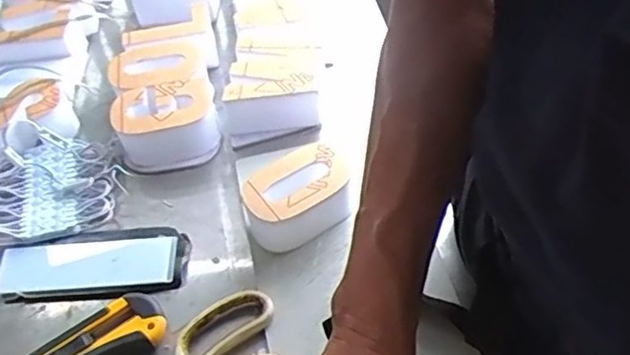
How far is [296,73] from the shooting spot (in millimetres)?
577

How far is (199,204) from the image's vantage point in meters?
0.540

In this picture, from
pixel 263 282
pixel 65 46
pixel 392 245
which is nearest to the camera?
pixel 392 245

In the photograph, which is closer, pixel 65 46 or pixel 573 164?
pixel 573 164

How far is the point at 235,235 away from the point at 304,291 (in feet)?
0.256

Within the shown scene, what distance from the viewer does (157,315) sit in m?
0.451

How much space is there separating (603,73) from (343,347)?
0.195 metres

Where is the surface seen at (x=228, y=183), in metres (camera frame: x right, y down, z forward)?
(-0.074, 0.005, 0.551)

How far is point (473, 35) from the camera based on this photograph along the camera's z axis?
0.359 metres

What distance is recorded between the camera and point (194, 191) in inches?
21.82

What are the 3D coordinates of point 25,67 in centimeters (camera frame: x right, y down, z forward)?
(-27.8, -10.6, 62.6)

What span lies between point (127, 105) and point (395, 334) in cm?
32.9

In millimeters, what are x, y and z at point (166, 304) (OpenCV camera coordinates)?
(-109, 93, 475)

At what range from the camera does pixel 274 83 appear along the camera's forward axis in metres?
0.559

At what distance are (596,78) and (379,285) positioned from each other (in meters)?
0.161

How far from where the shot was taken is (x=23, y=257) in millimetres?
501

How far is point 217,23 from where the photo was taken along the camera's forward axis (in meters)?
0.704

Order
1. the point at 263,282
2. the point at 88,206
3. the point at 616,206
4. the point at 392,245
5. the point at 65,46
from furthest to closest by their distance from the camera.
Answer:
the point at 65,46, the point at 88,206, the point at 263,282, the point at 392,245, the point at 616,206

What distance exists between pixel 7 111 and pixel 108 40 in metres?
0.175

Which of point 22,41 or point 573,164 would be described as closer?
point 573,164

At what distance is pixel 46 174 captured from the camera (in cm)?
55.4

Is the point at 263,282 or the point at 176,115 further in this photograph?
the point at 176,115

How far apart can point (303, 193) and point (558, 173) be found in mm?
241
